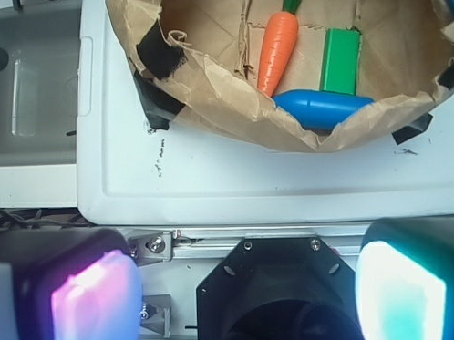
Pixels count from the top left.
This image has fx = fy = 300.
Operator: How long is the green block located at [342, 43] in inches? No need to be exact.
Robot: about 2 inches
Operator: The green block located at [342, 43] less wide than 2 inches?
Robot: yes
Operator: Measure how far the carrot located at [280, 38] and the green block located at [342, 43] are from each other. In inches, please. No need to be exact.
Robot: about 2 inches
